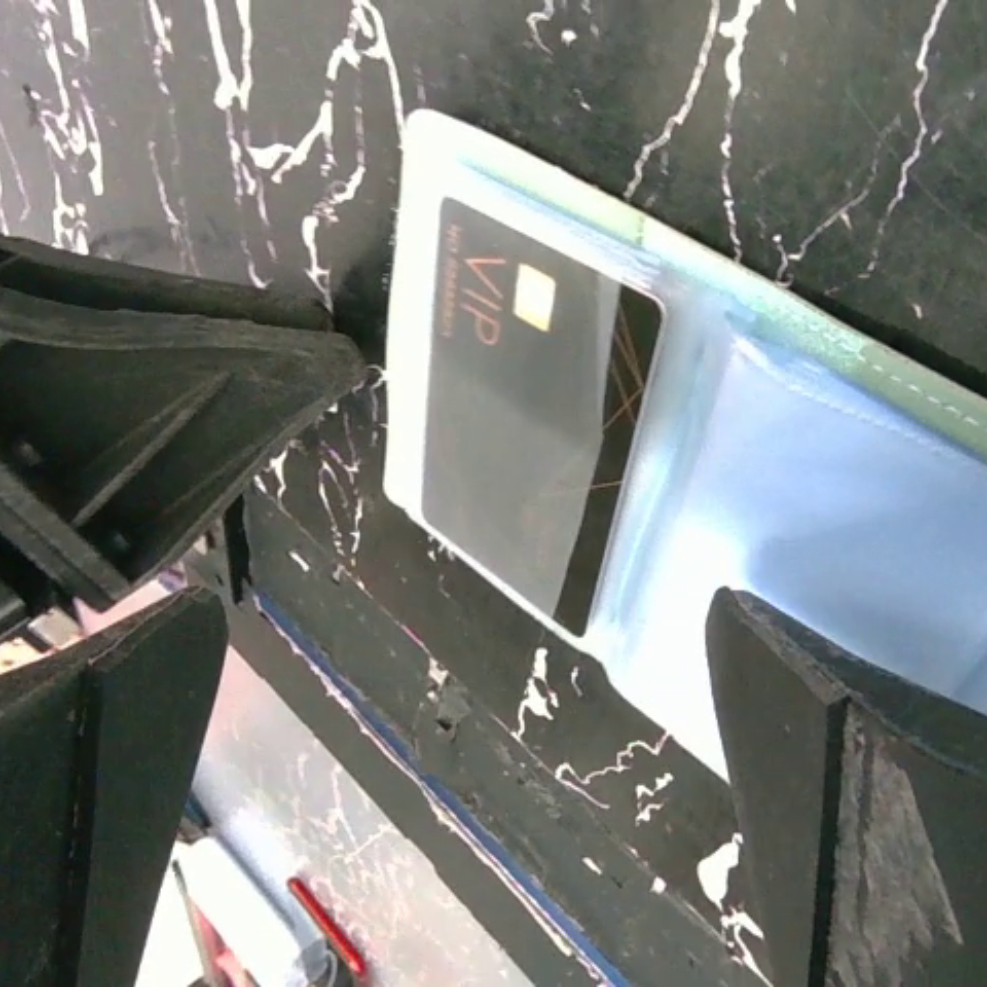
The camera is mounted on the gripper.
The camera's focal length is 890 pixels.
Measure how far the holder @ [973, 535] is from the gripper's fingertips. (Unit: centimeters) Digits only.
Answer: 8
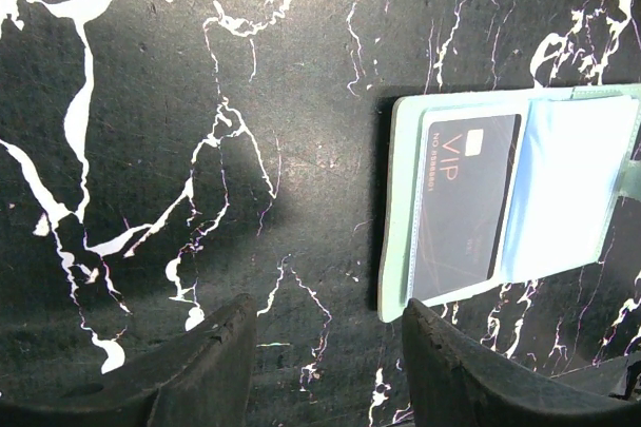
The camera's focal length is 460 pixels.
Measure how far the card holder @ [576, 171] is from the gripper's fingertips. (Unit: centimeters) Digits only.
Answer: 16
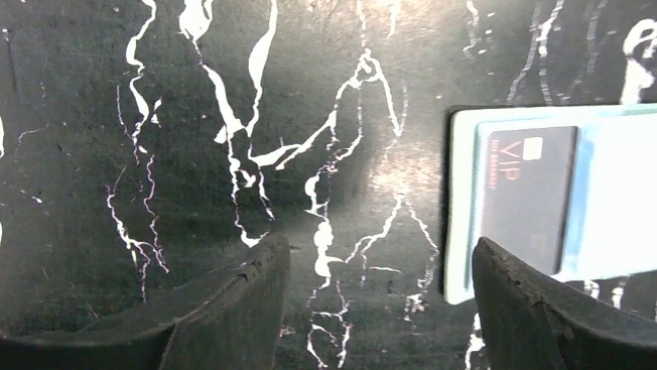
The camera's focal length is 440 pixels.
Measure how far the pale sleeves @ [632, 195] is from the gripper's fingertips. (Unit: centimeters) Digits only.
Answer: 17
